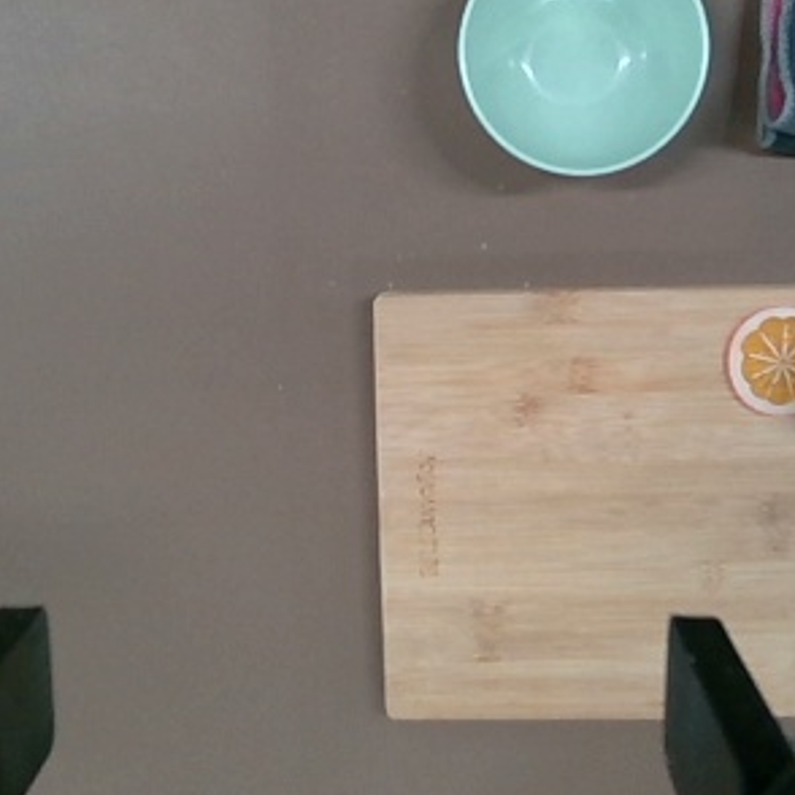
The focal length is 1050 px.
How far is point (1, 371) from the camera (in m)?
0.58
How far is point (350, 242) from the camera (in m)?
0.57
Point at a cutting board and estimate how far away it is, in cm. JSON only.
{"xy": [582, 490], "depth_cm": 56.3}
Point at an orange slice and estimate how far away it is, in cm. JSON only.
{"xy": [782, 350], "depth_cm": 54.7}
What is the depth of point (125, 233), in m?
0.57
